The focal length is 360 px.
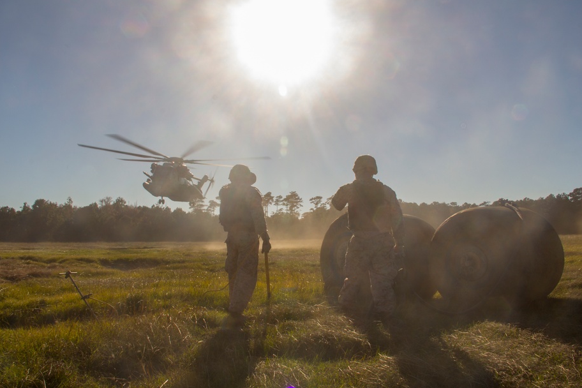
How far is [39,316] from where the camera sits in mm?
6087

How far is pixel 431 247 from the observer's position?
618cm

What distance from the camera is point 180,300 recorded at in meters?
6.95

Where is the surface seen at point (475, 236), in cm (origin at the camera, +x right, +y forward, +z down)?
(282, 558, 65)

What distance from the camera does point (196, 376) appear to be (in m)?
3.37

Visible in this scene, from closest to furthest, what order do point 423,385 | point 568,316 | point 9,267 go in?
1. point 423,385
2. point 568,316
3. point 9,267

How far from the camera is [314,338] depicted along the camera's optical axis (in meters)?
4.28

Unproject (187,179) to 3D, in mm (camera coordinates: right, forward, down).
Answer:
(-5425, 19115, -740)

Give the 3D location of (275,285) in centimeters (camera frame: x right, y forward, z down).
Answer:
(-38, 867, 220)

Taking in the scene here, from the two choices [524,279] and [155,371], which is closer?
[155,371]

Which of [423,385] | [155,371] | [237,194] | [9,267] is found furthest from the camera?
[9,267]

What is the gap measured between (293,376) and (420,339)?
1.82 m

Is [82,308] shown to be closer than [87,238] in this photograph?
Yes

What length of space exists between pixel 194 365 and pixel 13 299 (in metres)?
6.00

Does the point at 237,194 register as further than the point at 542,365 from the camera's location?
Yes

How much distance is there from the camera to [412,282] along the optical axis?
256 inches

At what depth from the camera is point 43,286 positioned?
9.23m

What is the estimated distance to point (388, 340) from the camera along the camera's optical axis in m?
4.28

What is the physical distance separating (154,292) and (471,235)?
6.08m

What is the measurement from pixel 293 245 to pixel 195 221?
41.2 m

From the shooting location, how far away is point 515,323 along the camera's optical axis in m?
4.56

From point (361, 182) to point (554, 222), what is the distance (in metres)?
33.3

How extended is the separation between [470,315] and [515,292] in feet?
2.30
